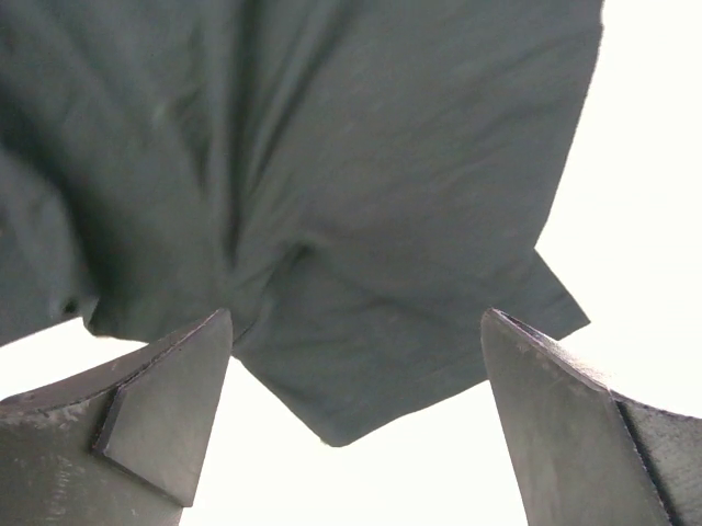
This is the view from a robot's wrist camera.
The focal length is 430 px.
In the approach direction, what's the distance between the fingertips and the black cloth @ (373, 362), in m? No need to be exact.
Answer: 0.04
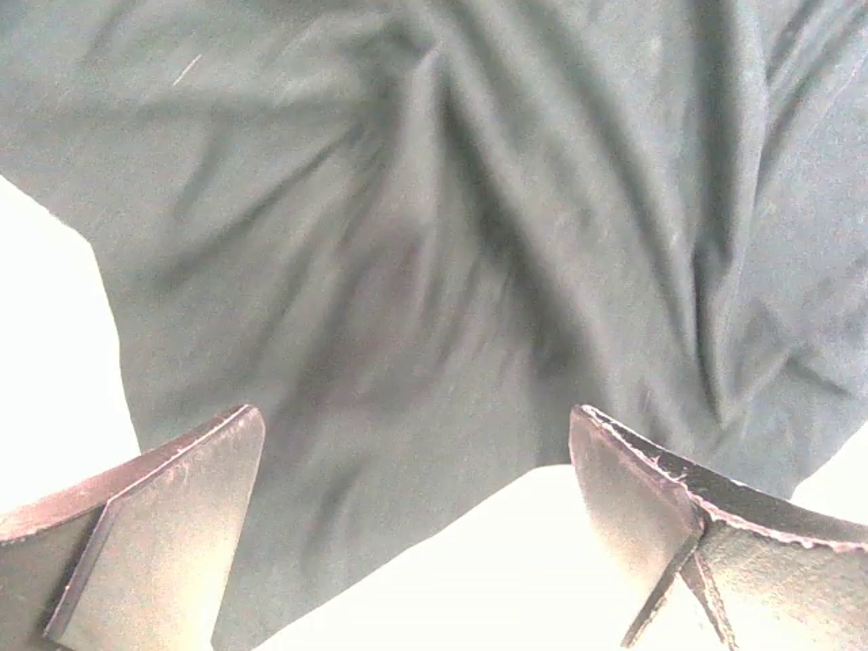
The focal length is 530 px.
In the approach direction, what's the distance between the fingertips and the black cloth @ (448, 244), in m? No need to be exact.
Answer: 0.11
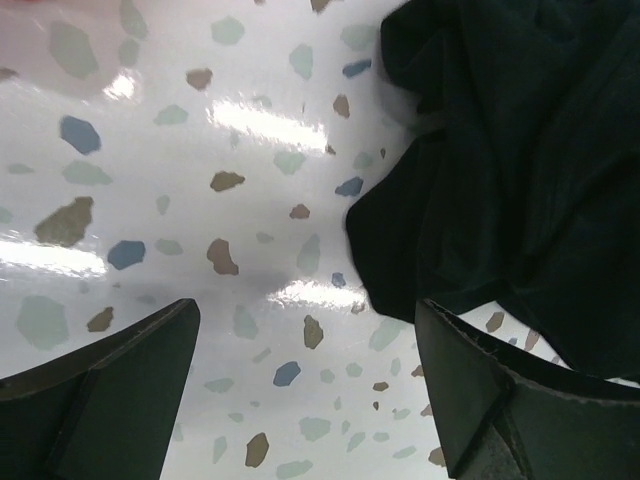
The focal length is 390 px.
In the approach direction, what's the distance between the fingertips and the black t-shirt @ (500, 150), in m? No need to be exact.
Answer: 0.03
